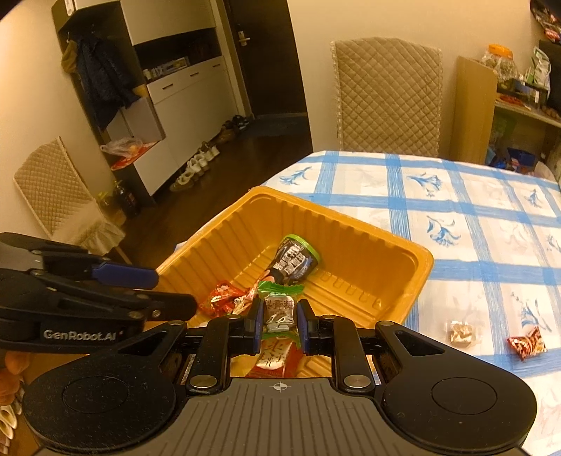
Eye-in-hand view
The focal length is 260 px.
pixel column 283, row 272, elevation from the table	3.1 centimetres
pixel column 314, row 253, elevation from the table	2.4 centimetres
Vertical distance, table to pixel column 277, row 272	3.3 centimetres
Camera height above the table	22.7 centimetres
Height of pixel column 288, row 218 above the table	4.5 centimetres
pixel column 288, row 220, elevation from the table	4.3 centimetres
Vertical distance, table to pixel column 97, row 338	15.0 centimetres
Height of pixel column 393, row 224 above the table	0.0 centimetres
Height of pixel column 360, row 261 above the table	3.2 centimetres
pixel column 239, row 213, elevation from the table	5.7 centimetres
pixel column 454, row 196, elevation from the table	0.0 centimetres
